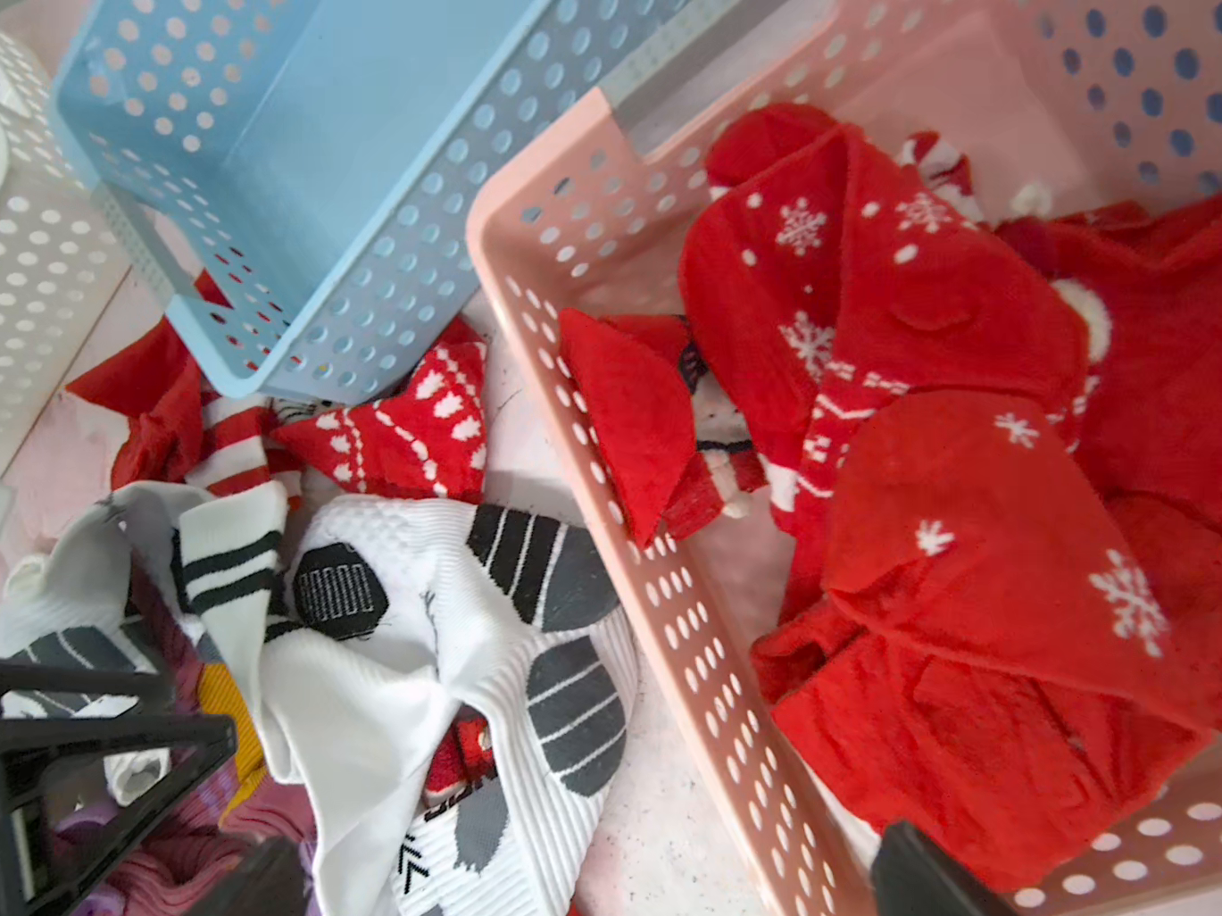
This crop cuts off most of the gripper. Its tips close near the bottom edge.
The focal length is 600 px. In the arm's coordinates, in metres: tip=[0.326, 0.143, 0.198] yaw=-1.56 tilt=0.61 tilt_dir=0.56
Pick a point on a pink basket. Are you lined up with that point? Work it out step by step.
Pink basket: pixel (1158, 102)
Spot straight below the gripper: (694, 713)
Offset right in the image ≈ 0.135 m
Offset up in the image ≈ 0.176 m
Image right, in the arm's axes = (cos(yaw), sin(yaw)) = (cos(-1.56), sin(-1.56)) = (0.011, -1.000)
Image up, in the arm's axes = (-sin(yaw), cos(yaw)) = (1.000, 0.011)
Move = offset right × image right + offset up × image up = 0.135 × (0.011, -1.000) + 0.176 × (1.000, 0.011) = (0.177, -0.133) m
New position = tip + move = (0.326, 0.143) + (0.177, -0.133) = (0.503, 0.010) m
Length of the move = √(0.177² + (-0.133)²) = 0.221 m
Lined up (within 0.02 m)? 0.221 ≥ 0.02, so no
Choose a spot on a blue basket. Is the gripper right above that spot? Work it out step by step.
Blue basket: pixel (313, 128)
Spot straight below the gripper: (694, 713)
Offset right in the image ≈ -0.224 m
Offset up in the image ≈ 0.270 m
Image right, in the arm's axes = (cos(yaw), sin(yaw)) = (cos(-1.56), sin(-1.56)) = (0.011, -1.000)
Image up, in the arm's axes = (-sin(yaw), cos(yaw)) = (1.000, 0.011)
Move = offset right × image right + offset up × image up = -0.224 × (0.011, -1.000) + 0.270 × (1.000, 0.011) = (0.268, 0.227) m
New position = tip + move = (0.326, 0.143) + (0.268, 0.227) = (0.594, 0.370) m
Length of the move = √(0.268² + 0.227²) = 0.351 m
Lined up (within 0.02 m)? 0.351 ≥ 0.02, so no
